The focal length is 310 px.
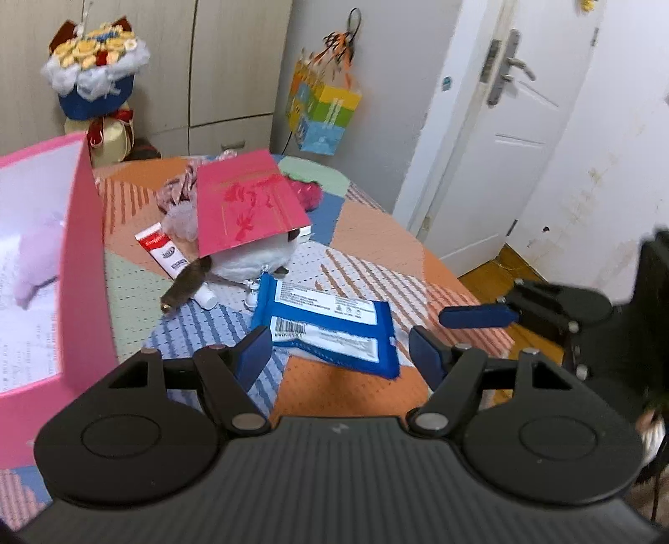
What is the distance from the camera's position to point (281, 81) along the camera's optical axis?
1.013 m

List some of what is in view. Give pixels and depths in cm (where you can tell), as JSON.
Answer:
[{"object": "magenta fluffy ball", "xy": [307, 193], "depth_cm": 37.9}, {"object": "blue packet", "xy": [330, 327], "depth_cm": 24.5}, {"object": "lilac plush", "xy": [36, 260]}, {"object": "white door", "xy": [502, 126], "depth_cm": 74.8}, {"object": "red card", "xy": [247, 205], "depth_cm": 25.8}, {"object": "toothpaste tube", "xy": [161, 251], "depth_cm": 27.6}]

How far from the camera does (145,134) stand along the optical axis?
0.790m

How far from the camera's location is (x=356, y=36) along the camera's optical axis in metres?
0.689

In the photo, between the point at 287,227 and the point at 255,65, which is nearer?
the point at 287,227

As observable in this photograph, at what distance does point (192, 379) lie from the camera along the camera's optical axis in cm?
8.8

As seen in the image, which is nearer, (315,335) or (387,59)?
(315,335)

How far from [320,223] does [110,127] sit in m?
0.603

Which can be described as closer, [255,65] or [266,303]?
[266,303]

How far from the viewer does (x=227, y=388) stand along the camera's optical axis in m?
0.073

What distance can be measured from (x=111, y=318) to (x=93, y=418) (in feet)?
0.735

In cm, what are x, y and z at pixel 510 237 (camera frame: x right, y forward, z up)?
(90.6, 145.6, 11.1)

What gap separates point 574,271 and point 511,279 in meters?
0.357

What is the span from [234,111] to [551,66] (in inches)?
43.02

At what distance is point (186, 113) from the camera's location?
84.7 cm

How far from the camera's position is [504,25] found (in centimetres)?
50.0

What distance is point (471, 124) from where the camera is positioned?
67.8cm

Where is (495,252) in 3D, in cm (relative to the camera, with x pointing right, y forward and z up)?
(81.7, 147.0, 3.4)
